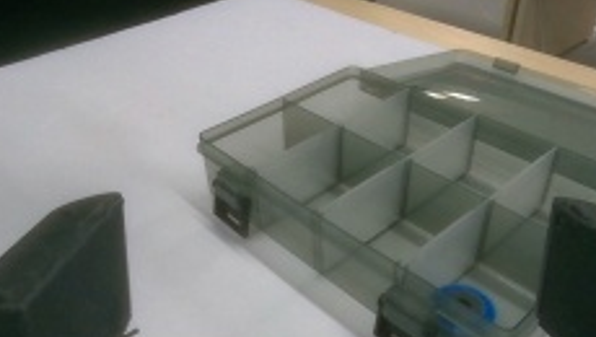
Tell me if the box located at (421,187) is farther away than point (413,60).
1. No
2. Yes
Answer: 1. No
